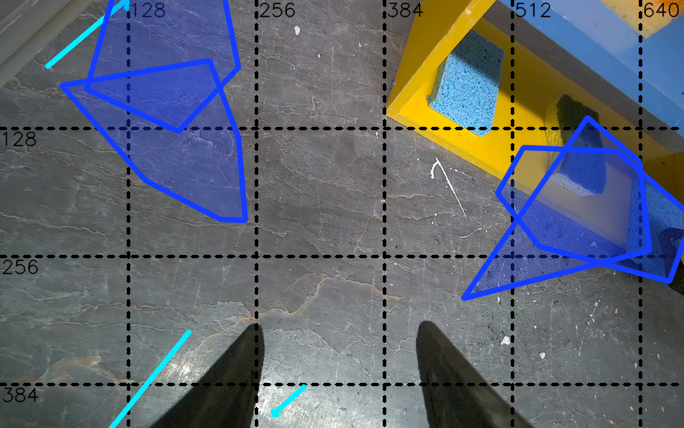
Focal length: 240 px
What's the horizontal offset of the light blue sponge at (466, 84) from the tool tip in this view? right by 148 millimetres
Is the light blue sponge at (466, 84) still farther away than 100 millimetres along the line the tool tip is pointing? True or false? true
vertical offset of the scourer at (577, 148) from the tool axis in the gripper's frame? up by 13 millimetres
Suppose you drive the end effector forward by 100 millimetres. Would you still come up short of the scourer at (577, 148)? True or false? true
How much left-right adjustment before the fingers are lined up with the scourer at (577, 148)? right by 296 millimetres
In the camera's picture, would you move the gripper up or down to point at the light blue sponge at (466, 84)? up
